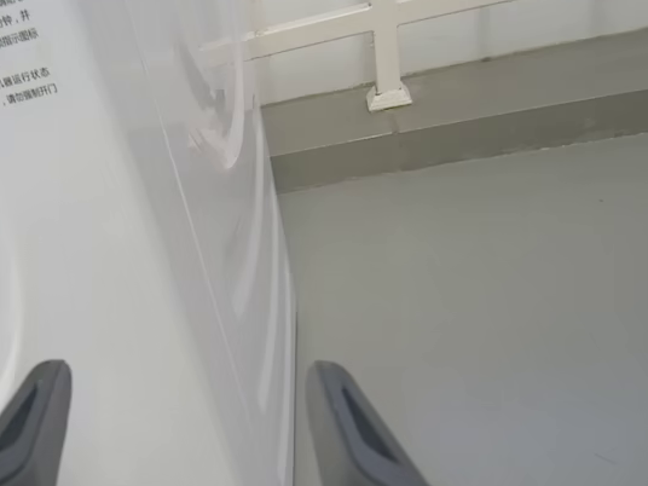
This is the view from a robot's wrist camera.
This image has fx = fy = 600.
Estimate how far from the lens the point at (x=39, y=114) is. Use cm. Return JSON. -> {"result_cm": 19.4}
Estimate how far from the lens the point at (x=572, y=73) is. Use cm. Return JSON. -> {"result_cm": 95.1}
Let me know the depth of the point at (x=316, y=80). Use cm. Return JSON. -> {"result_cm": 96.7}
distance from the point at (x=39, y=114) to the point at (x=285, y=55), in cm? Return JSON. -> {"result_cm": 77.6}
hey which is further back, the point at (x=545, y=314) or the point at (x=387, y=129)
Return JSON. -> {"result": "point at (x=387, y=129)"}
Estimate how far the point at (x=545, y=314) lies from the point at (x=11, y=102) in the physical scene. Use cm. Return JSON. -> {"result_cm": 58.4}
